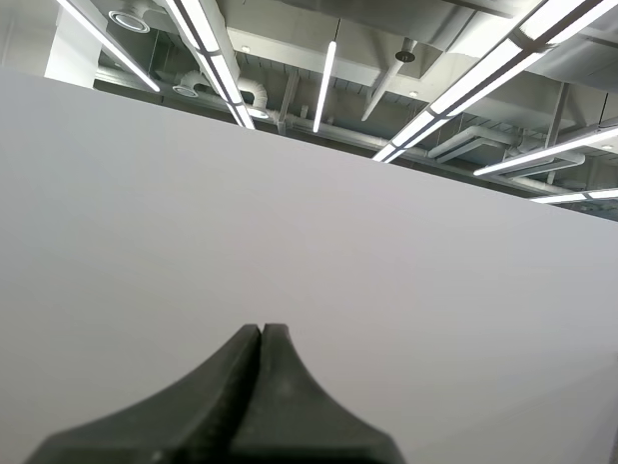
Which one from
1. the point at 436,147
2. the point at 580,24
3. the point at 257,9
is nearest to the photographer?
the point at 580,24

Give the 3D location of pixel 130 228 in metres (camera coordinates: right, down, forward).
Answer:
(-0.201, -0.004, 0.434)

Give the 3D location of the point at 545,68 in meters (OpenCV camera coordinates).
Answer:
(1.433, -0.990, 2.332)

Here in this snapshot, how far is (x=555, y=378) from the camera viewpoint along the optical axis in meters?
0.456

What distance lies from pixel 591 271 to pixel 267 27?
3552 millimetres

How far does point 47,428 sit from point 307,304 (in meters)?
0.331

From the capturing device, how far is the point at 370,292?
0.444 m

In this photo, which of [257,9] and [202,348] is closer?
[202,348]

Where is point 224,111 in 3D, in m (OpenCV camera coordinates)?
(-1.063, -1.506, 4.842)

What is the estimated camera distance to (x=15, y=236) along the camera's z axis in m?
0.431

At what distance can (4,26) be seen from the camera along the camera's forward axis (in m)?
3.345

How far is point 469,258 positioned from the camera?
0.450 meters

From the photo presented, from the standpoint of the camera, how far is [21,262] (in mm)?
431

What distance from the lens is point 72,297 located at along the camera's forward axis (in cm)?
43.3

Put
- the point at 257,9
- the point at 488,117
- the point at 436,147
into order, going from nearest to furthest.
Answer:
the point at 257,9
the point at 488,117
the point at 436,147

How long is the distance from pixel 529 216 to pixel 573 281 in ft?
0.311

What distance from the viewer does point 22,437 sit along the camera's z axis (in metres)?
0.439

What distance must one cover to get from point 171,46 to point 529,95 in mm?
3900

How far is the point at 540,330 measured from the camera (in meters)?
0.454

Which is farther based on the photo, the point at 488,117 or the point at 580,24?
the point at 488,117

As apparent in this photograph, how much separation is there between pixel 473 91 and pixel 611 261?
2.441m

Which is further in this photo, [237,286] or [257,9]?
[257,9]

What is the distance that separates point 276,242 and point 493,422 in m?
0.334
